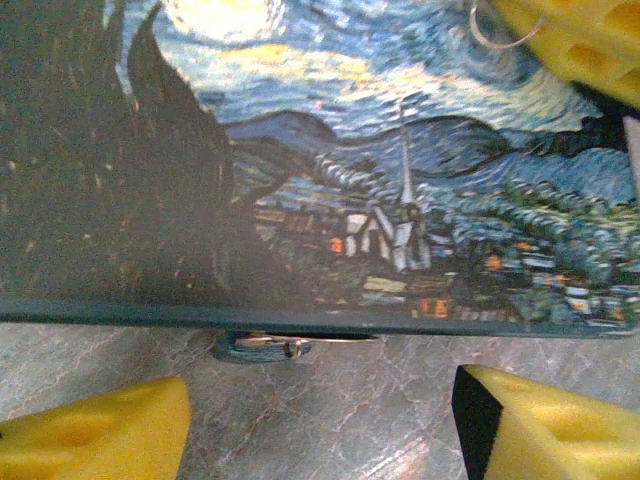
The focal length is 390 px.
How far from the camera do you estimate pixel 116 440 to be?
63 millimetres

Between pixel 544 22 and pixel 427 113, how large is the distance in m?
0.03

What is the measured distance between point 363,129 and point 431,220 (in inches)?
0.87

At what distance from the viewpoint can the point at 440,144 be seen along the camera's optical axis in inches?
3.23

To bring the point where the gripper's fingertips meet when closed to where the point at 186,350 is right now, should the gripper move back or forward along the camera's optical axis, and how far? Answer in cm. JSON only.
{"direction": "forward", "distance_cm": 3.2}

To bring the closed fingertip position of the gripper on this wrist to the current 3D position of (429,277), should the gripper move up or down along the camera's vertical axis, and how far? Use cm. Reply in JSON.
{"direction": "up", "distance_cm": 2.8}

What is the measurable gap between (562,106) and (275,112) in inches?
3.01

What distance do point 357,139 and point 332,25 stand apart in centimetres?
2.4

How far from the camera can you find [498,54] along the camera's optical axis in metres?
0.09

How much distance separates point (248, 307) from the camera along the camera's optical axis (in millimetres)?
60

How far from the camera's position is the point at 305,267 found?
0.07 meters

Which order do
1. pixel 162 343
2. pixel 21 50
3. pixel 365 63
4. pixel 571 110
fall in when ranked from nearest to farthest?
pixel 21 50, pixel 365 63, pixel 571 110, pixel 162 343

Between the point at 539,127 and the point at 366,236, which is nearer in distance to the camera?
the point at 366,236

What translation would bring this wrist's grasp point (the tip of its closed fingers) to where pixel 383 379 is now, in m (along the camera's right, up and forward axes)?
(0.025, -0.017, 0.054)

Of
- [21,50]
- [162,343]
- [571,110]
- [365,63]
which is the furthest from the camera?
[162,343]

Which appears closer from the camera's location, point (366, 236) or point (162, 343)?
point (366, 236)

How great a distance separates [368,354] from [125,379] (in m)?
0.08

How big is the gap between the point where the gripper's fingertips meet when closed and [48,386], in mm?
79

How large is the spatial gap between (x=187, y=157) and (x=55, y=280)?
1.00 inches

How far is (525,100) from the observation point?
94mm

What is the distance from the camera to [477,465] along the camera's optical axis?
81 millimetres

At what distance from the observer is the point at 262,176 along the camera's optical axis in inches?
2.58

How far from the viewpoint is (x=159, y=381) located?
0.282 feet

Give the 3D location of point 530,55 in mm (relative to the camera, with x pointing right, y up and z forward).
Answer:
(53, 46, 96)

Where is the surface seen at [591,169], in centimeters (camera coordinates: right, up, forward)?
(6.9, 1.8, 9.8)

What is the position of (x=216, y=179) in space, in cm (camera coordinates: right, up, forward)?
(-1.6, 1.0, 6.3)

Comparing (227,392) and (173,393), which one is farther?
(227,392)
